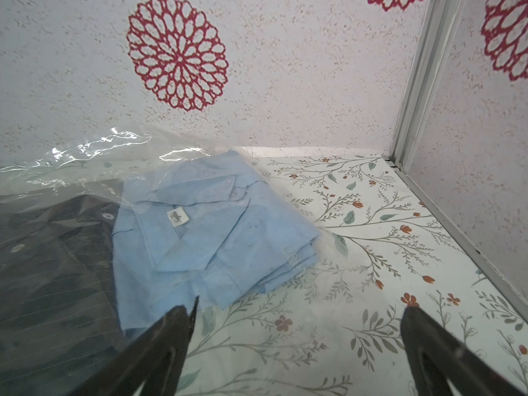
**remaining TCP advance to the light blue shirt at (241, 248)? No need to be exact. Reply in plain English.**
The forward offset of the light blue shirt at (241, 248) from the gripper's fingertips along the gripper's pointing direction is 5 in.

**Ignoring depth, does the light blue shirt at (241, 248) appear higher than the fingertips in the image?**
Yes.

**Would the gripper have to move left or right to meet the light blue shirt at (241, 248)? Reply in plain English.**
Relative to the end effector, the light blue shirt at (241, 248) falls on the left.

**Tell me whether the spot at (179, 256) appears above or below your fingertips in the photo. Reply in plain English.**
The spot at (179, 256) appears above the fingertips in the photo.

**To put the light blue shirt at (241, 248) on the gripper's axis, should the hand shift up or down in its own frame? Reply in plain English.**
For pointing at the light blue shirt at (241, 248), the required vertical shift in the gripper's frame is down.

